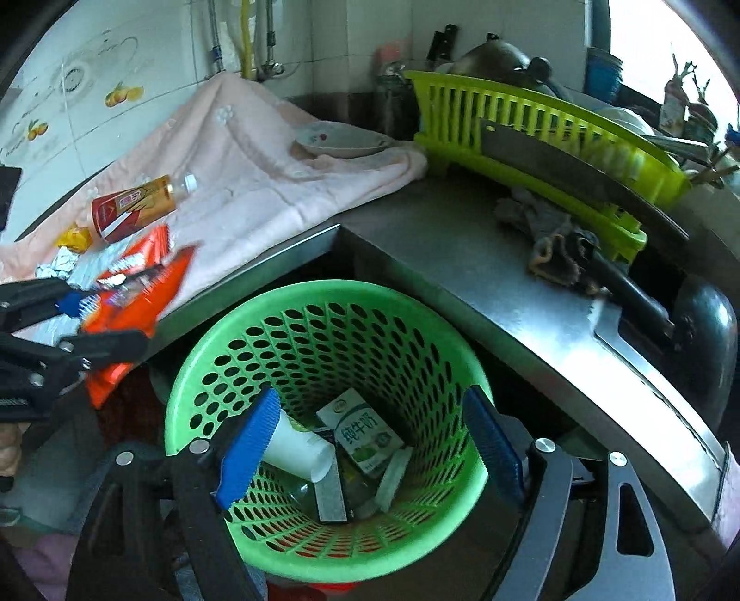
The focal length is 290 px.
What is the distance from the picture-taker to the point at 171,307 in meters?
0.217

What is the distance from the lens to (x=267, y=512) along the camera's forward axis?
0.748ft

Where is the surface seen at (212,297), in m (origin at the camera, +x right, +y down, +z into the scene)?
(-0.153, -0.017, 0.250)

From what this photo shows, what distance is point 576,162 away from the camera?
0.224 meters

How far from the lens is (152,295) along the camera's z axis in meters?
0.115

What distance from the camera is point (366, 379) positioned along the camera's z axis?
375 mm

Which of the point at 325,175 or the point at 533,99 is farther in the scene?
the point at 325,175

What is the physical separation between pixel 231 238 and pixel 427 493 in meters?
0.326

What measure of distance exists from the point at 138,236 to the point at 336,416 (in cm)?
40.8

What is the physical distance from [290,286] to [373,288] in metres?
0.085

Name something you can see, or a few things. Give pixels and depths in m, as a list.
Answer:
- red bottle [134, 208]: 0.299 m
- grey rag [546, 236]: 0.256 m
- lime dish rack [532, 130]: 0.257 m
- white cup [301, 451]: 0.275 m
- milk carton [366, 435]: 0.335 m
- steel counter [463, 259]: 0.267 m

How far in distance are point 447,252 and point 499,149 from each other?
185mm

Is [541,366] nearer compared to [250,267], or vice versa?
[541,366]

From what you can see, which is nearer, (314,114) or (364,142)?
(364,142)

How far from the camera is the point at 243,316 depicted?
0.264m

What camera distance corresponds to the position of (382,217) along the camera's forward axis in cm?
31.6

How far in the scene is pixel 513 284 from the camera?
24.5cm

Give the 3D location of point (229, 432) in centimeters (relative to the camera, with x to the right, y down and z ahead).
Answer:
(-4.6, 3.9, 8.0)
